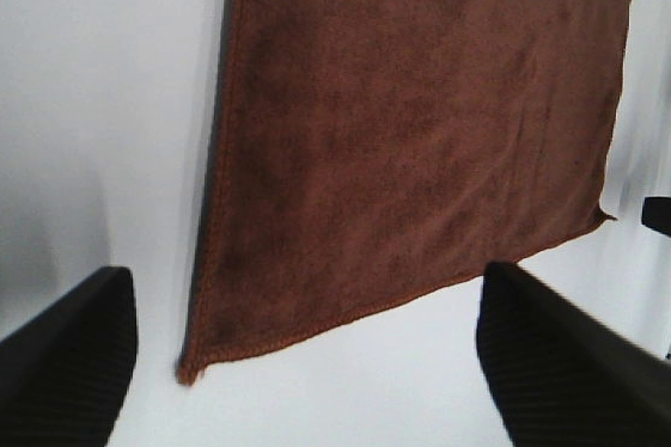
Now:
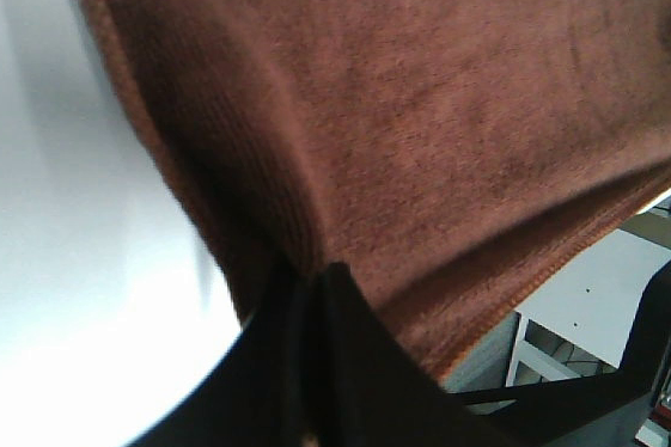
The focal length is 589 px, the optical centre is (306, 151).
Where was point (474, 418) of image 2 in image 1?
on the gripper
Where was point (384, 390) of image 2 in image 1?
on the gripper
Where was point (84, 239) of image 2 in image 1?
out of view
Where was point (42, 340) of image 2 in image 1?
out of view
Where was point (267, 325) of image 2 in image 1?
on the gripper
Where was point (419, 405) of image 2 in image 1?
on the gripper
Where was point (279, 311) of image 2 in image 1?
on the gripper
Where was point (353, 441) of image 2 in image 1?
on the gripper
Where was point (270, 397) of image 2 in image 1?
on the gripper
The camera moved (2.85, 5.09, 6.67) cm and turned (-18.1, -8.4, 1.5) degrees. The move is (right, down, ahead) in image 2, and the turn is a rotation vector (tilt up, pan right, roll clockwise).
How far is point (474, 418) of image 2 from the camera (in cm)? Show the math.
Same point in image 1: it moves with the camera, so can't triangulate
Depth ≈ 6.8 cm
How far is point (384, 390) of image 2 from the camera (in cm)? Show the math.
Same point in image 1: it moves with the camera, so can't triangulate
Depth ≈ 7.4 cm
